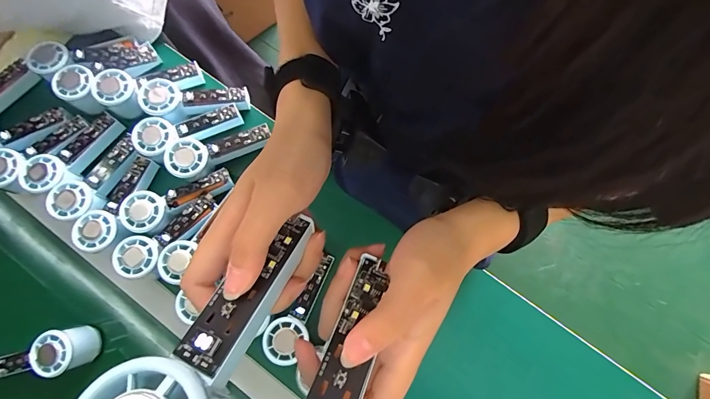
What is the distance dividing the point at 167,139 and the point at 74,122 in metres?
0.158

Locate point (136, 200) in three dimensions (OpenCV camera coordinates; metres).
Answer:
(-0.297, 0.002, 0.513)

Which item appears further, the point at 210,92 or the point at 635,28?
the point at 210,92

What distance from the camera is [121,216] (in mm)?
509

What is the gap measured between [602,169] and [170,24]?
67.7 cm

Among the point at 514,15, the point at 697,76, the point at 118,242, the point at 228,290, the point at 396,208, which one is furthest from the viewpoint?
the point at 118,242

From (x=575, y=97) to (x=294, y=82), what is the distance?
164 mm

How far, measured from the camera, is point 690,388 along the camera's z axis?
3.595 feet

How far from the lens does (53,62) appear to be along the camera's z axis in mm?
552

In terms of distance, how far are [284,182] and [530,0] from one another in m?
0.141

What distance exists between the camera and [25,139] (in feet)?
1.805

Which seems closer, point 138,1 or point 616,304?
point 138,1

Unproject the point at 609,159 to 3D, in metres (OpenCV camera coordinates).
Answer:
(0.109, -0.017, 0.161)

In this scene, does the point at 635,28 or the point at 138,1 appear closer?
the point at 635,28

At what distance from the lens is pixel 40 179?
0.517 metres

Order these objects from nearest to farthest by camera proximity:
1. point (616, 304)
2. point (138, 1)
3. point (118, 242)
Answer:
1. point (118, 242)
2. point (138, 1)
3. point (616, 304)

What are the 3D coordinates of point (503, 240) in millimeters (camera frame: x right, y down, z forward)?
(97, 27, 245)

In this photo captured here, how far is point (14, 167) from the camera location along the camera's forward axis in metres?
0.523

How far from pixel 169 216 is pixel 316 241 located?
0.376 m

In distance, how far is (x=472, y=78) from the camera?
0.654 feet

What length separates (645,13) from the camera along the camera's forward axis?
13.5 cm

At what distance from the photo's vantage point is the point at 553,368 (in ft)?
1.980

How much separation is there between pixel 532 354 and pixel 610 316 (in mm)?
760
